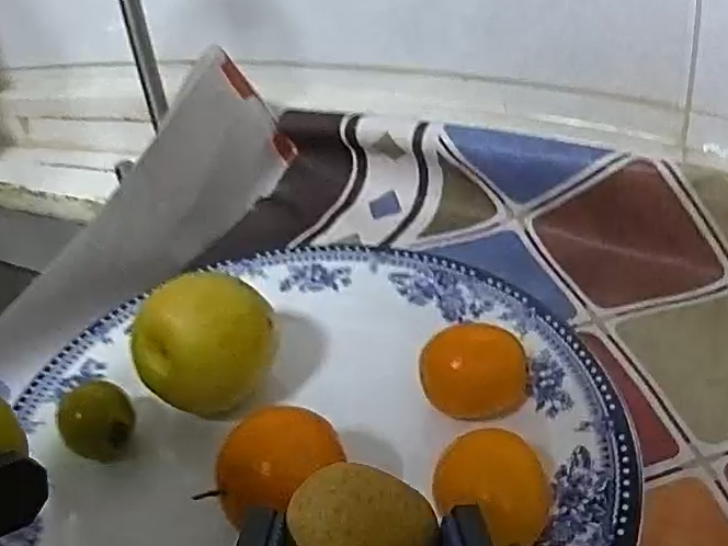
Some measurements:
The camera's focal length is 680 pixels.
Query: Someone named the side of the green apple at (203, 333) that the small green fruit at (93, 418) is on and got it right. Which side did they name, left or right?
Result: left
Query: Would a gripper moving from the green apple at (203, 333) to the small green fruit at (93, 418) need to go rightward in the frame?
Result: no
Query: If the photo is trimmed a little at a time from the top, which of the green apple at (203, 333) or the small green fruit at (93, 418) gets cut off first?
Result: the green apple
